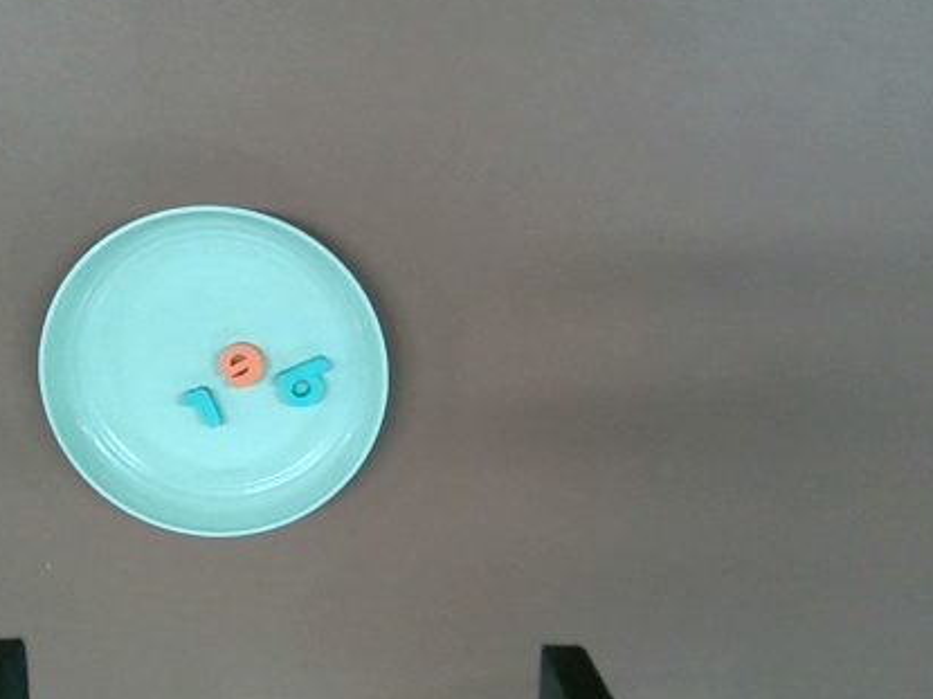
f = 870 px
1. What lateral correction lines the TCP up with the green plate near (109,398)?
Left by 12.9 centimetres
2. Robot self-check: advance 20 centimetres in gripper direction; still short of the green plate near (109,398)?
Yep
